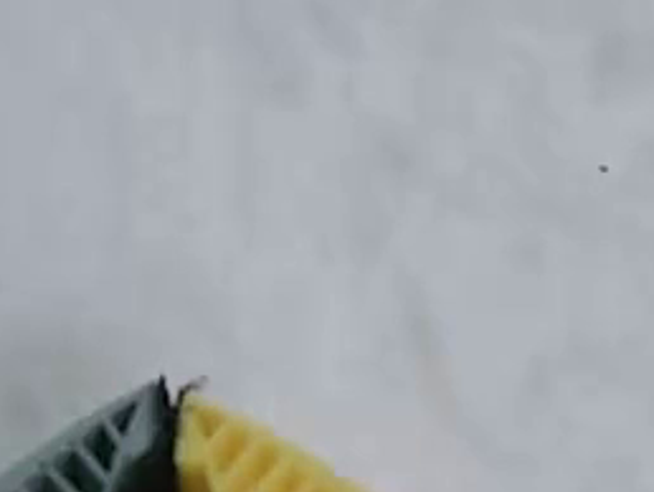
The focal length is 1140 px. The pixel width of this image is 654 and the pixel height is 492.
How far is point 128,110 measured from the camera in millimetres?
154

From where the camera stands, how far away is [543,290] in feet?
0.492

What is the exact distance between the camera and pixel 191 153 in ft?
0.501

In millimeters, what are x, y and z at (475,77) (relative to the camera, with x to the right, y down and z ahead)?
(20, -23, 155)

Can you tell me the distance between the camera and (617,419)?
14.7cm

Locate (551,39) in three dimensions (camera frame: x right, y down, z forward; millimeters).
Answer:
(30, -28, 156)

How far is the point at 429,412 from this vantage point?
147 mm

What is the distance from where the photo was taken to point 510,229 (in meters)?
0.151

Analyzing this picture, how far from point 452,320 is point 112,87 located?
0.182 feet

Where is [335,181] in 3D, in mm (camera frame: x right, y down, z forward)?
(1, -9, 152)

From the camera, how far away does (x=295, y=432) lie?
0.146 meters

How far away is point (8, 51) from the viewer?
0.155m

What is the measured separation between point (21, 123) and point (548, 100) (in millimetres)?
71

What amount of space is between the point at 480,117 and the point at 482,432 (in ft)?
0.136

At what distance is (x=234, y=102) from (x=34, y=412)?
4.9cm

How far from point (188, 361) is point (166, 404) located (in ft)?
0.039

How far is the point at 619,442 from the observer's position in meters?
0.146
